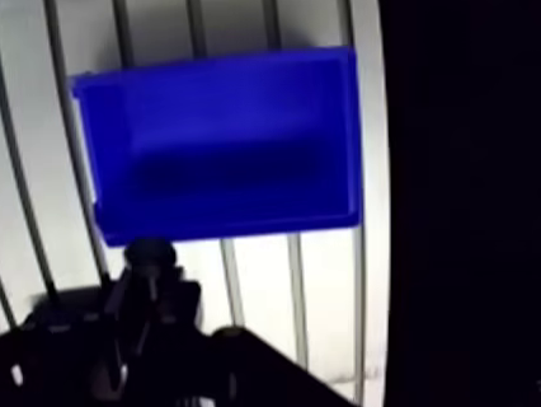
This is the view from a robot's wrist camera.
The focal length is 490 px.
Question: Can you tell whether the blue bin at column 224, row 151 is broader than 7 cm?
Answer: yes

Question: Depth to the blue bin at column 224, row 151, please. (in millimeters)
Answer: about 332 mm

